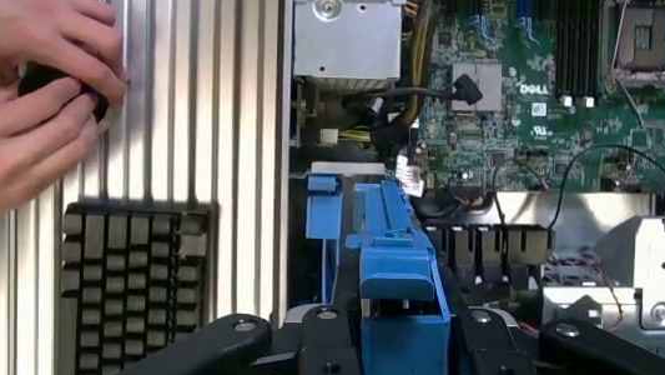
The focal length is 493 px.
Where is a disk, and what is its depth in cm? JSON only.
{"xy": [398, 277], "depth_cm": 11.9}
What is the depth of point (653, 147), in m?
0.455
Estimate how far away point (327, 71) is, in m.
0.289
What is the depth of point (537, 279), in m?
0.371
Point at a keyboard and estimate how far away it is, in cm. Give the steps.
Location: (133, 289)
Edges: (61, 295), (203, 300)
Size in the image = √((203 - 61)² + (300 - 295)²) = 142 px
Physical size ≈ 12.2 cm
Depth = focal length · physical size / size in the image = 493 · 12.2 / 142 = 42.4 cm
